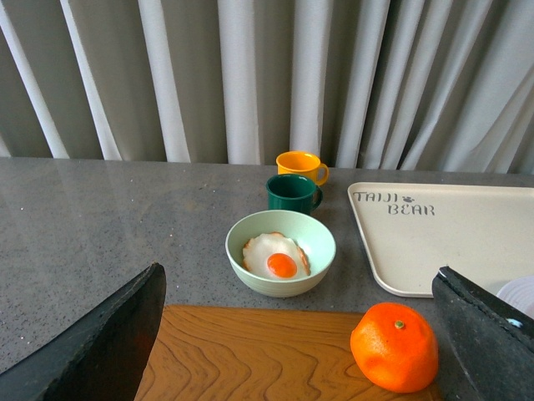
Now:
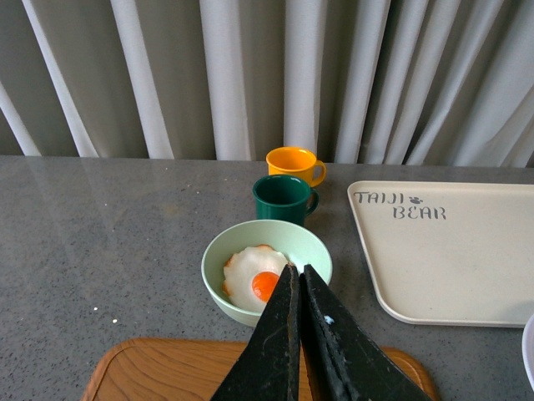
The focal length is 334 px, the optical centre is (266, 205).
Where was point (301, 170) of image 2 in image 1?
[307, 171]
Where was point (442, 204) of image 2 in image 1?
[432, 202]
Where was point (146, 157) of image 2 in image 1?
[165, 161]
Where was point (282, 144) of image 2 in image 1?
[289, 150]
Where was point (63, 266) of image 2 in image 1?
[100, 249]
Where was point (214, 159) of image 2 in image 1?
[226, 163]
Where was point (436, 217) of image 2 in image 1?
[426, 213]
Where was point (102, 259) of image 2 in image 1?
[133, 244]
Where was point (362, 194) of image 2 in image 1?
[361, 193]
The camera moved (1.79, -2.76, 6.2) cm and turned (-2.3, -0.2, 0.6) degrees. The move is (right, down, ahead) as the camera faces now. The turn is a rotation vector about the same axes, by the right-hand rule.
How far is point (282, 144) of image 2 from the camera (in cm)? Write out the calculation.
In image 1: (289, 150)
Lens distortion: small
Without the rotation = (289, 150) rotated by (2.3, 0.2, -0.6) degrees = (290, 136)
Parallax in x = 290 - 282 = 8 px, too small to triangulate
Depth ≈ 63.7 cm
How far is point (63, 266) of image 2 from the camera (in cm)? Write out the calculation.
In image 1: (100, 249)
Lens distortion: small
Without the rotation = (100, 249) rotated by (2.3, 0.2, -0.6) degrees = (103, 237)
Parallax in x = 103 - 63 = 40 px
Pixels from centre = 103 - 266 = -163 px
Depth = (focal length × move right - pixels from centre × move ahead) / parallax = (334 × 1.79 - (-163) × 6.2) / 40 = (597.86 - (-1010.6)) / 40 = 1608.46 / 40 = 40.2 cm
